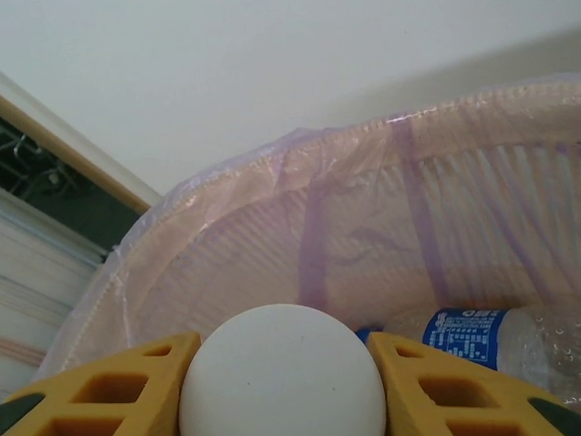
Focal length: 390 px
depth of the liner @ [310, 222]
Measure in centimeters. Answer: Around 20.1 centimeters.
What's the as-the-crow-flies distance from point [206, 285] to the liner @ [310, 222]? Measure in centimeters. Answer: Around 7.3 centimeters.
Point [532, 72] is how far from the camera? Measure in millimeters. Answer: Around 306 millimeters.
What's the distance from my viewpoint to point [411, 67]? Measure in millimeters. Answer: Around 336 millimeters.
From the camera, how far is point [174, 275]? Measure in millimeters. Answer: Around 212 millimeters.
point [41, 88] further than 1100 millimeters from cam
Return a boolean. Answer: False
